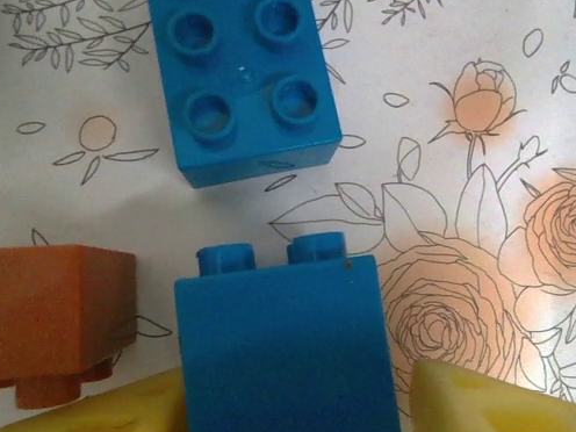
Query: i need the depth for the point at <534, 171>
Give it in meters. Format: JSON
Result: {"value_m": 0.108}
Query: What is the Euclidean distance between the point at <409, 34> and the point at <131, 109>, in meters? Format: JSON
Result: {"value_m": 0.069}
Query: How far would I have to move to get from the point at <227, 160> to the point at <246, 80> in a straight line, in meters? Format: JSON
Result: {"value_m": 0.016}
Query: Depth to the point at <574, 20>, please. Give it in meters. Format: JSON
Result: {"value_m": 0.114}
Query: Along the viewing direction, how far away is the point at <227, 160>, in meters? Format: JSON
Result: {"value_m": 0.085}
